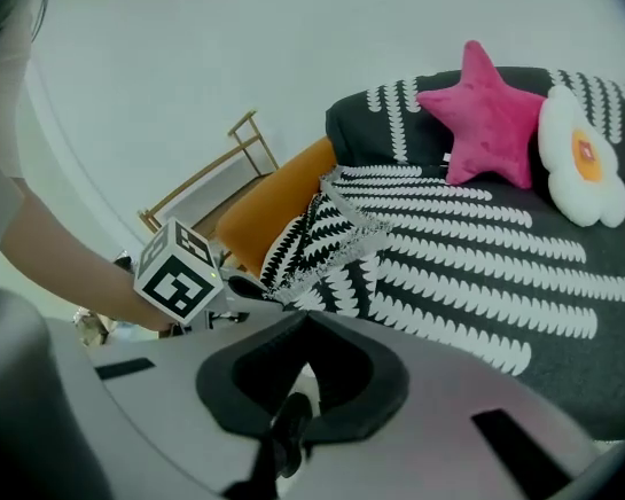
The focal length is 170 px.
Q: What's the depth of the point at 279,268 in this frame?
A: 455 mm.
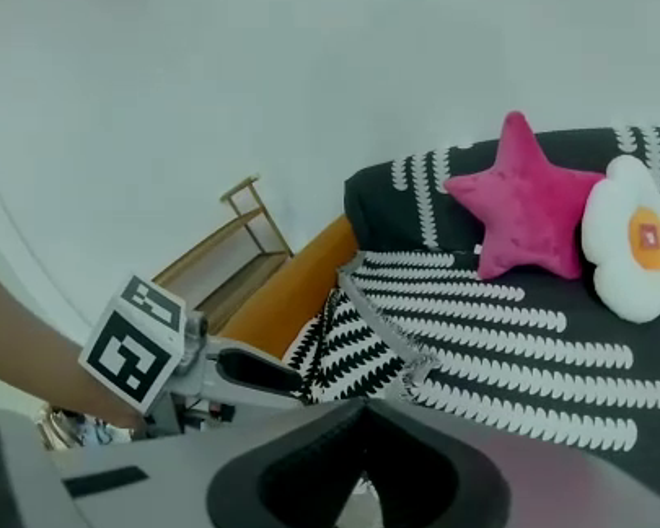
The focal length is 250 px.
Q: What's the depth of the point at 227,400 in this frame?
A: 186 mm.
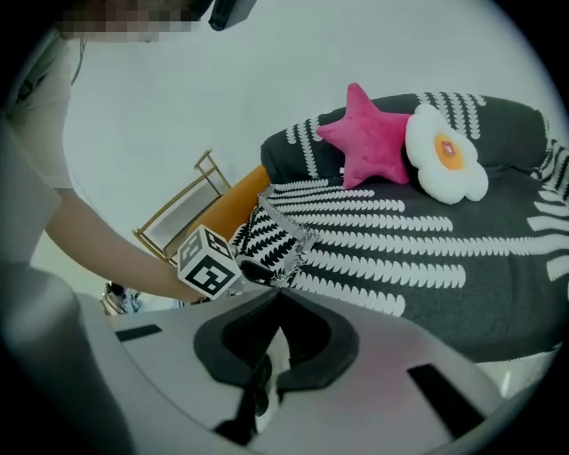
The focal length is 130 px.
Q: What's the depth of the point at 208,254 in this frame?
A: 156 mm.
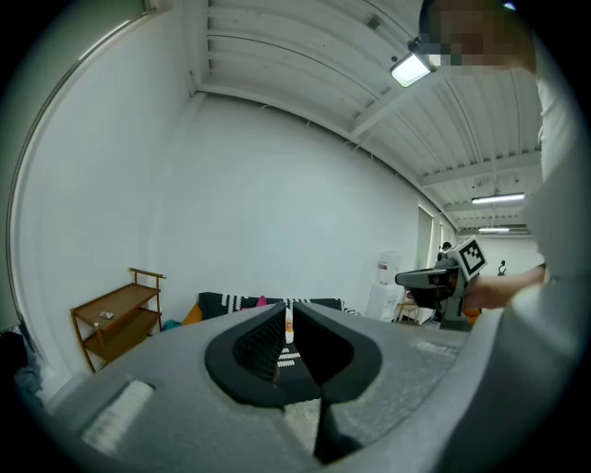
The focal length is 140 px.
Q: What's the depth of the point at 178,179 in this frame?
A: 1066 mm.
